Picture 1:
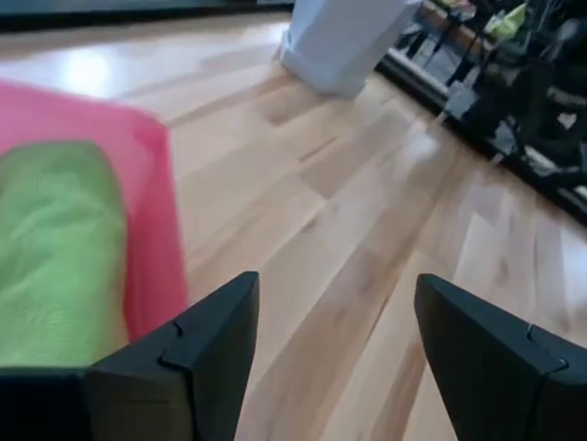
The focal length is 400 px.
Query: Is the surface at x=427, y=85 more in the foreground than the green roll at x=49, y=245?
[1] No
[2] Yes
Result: [1] No
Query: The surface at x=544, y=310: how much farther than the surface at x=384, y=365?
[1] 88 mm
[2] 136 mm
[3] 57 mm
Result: [2] 136 mm
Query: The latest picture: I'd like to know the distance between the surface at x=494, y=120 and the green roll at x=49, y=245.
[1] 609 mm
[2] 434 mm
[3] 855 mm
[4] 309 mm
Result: [1] 609 mm
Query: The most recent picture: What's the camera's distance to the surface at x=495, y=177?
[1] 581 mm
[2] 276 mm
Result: [1] 581 mm
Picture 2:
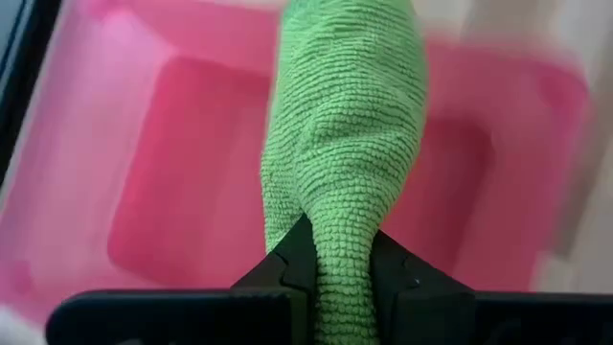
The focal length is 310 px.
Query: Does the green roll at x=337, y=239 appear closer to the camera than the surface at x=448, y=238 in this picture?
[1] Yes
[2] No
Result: [1] Yes
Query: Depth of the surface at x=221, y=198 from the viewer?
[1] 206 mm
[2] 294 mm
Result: [1] 206 mm
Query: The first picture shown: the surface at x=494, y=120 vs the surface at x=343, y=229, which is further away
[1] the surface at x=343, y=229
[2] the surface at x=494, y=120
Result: [2] the surface at x=494, y=120
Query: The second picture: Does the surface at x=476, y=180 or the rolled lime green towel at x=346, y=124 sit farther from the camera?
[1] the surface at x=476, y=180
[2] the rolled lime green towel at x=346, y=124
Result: [1] the surface at x=476, y=180
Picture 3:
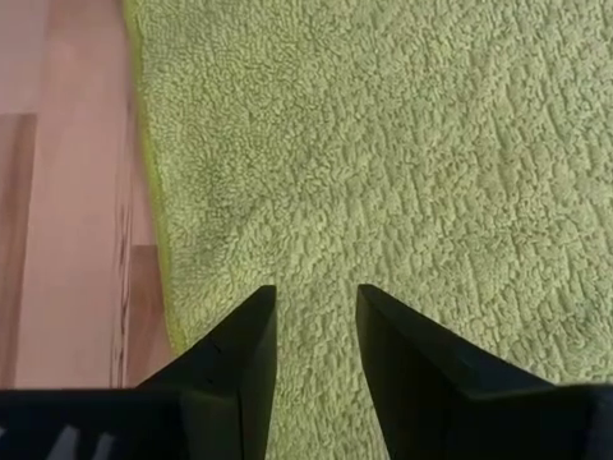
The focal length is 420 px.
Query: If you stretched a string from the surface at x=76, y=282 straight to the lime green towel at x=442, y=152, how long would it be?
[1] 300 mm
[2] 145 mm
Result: [2] 145 mm
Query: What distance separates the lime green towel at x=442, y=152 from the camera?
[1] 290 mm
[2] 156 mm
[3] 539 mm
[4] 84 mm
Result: [2] 156 mm
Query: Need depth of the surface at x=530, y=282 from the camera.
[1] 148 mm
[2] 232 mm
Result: [1] 148 mm
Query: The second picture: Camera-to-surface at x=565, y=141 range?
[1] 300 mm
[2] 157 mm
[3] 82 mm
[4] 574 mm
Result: [2] 157 mm
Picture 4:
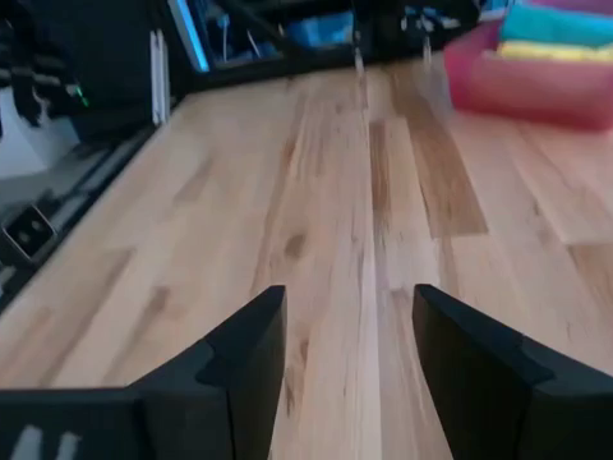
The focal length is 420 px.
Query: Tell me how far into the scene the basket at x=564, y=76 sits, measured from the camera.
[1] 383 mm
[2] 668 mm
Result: [1] 383 mm
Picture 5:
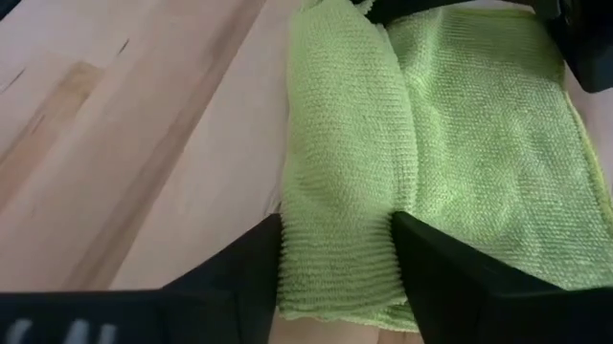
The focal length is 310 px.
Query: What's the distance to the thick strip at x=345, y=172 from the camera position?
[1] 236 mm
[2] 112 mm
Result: [2] 112 mm
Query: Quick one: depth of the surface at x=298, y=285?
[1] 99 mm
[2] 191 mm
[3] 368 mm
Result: [1] 99 mm
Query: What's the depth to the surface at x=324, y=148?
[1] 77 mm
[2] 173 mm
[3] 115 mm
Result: [3] 115 mm
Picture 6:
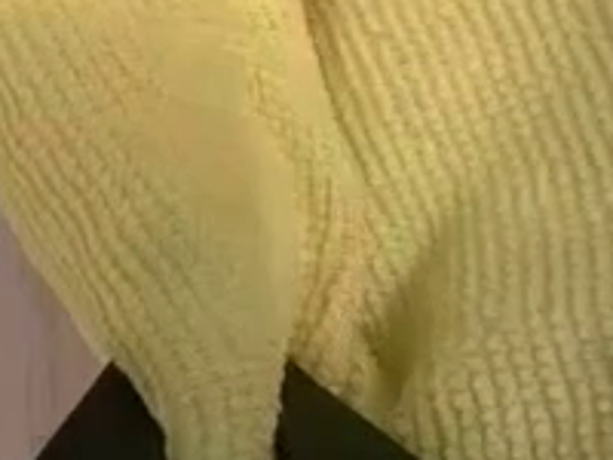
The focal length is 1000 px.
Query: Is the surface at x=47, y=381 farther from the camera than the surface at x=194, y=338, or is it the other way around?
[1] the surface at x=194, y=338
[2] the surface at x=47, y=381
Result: [2] the surface at x=47, y=381
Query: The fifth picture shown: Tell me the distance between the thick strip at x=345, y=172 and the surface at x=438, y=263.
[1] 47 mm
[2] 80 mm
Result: [1] 47 mm
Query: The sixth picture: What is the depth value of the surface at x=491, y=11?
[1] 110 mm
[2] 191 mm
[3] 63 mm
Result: [1] 110 mm
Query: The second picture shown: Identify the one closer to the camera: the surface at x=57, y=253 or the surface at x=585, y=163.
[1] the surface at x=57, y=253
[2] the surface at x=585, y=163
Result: [2] the surface at x=585, y=163
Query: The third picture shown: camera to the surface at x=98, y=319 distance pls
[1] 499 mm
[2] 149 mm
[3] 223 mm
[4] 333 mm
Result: [2] 149 mm
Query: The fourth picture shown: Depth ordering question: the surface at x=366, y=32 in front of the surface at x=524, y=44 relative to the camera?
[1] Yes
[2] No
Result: [2] No
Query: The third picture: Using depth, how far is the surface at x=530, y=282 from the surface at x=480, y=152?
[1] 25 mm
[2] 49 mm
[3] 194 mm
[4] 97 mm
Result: [2] 49 mm
